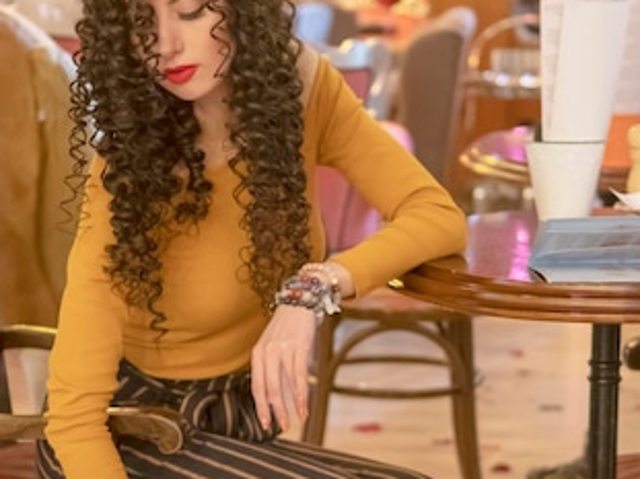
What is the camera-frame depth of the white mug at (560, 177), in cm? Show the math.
Edge pixels: (565, 142), (565, 219)
Physical size parallel to the image plane ≈ 9.9 cm
Size in the image = 219 − 142 = 77 px
Focal length ≈ 1700 px
Distance = focal length × physical size ÷ size in the image = 1700 × 9.9 ÷ 77 = 218.6 cm
